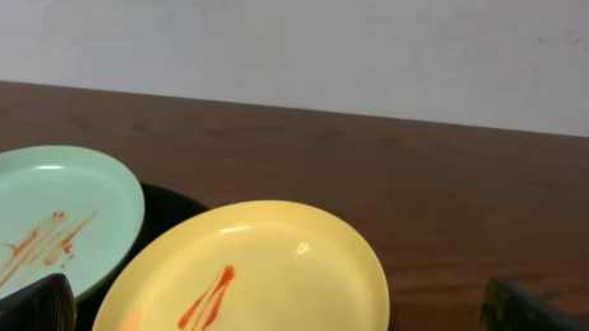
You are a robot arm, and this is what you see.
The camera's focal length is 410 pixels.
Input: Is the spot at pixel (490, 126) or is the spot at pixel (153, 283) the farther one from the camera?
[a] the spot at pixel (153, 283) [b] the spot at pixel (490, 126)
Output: b
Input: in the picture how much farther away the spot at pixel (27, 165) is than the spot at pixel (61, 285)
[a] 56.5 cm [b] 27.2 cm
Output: b
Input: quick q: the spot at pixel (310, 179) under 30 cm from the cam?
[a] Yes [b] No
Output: b
